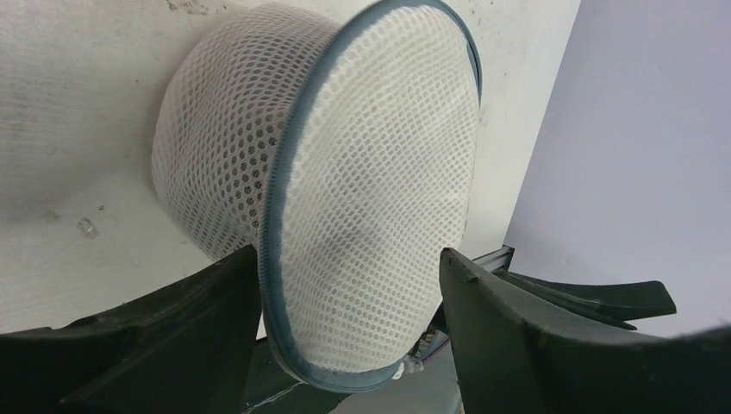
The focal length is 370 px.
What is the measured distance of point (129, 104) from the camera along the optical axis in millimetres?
181

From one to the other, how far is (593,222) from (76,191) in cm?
74.4

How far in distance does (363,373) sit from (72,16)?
0.650 ft

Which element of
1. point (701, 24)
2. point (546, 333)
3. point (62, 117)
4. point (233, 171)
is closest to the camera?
point (546, 333)

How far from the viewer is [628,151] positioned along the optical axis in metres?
0.630

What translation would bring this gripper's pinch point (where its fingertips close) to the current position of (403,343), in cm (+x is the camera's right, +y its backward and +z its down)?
(2.6, -3.9, 5.0)

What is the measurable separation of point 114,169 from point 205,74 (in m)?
0.072

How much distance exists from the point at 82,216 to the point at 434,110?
177 mm

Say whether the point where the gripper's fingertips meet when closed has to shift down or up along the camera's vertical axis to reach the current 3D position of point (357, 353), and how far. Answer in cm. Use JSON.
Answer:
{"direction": "down", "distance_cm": 4.4}

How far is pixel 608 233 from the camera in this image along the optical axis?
2.156 ft

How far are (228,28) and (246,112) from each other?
0.223 ft

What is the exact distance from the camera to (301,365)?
132 millimetres

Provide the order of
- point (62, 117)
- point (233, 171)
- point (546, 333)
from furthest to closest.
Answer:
point (62, 117) → point (233, 171) → point (546, 333)

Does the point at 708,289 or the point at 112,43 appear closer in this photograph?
the point at 112,43

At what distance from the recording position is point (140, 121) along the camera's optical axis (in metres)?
0.187

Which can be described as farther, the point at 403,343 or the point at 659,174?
the point at 659,174

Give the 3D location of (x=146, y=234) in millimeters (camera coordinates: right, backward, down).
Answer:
(-122, -208, 13)

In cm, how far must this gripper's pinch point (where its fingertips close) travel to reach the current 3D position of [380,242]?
1.5

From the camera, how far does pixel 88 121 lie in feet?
0.561

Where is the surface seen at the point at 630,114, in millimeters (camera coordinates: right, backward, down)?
(453, -625, -165)

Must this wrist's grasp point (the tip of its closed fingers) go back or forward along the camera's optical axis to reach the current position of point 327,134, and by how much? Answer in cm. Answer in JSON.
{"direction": "back", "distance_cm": 3.4}

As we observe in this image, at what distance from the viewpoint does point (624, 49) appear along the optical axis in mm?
624

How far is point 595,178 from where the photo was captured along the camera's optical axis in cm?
66.4

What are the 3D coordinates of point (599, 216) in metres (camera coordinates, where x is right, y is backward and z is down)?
(0.424, -0.664, 0.009)

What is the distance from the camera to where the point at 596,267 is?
0.672 metres

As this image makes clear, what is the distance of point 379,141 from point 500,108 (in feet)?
1.406

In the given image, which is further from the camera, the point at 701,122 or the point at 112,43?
the point at 701,122
